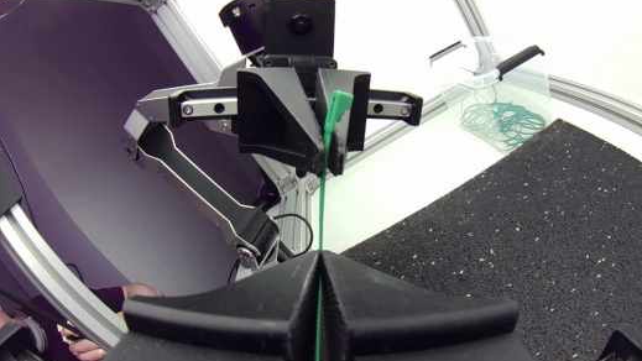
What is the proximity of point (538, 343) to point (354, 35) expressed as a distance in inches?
30.72

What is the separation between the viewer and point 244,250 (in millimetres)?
446

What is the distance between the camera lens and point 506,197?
1.211 ft

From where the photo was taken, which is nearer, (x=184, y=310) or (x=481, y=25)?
(x=184, y=310)

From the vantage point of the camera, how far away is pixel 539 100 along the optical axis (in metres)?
0.402

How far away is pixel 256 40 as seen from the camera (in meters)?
0.217

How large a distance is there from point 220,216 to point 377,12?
0.658 meters

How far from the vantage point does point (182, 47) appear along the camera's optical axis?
661 millimetres

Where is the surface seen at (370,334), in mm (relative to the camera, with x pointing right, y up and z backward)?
(8, -24, -38)

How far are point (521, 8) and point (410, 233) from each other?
593 mm

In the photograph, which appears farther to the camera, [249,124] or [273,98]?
[249,124]

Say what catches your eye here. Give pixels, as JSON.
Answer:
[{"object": "transparent bin", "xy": [502, 73]}, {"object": "strip", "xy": [323, 197]}]

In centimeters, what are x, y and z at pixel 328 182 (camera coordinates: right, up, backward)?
(2.2, -0.5, -82.5)

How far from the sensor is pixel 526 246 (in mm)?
286

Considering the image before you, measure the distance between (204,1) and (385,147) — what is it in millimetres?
688

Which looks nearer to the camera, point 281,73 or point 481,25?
point 281,73

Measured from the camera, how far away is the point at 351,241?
54.0 centimetres

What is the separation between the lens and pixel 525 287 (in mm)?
247
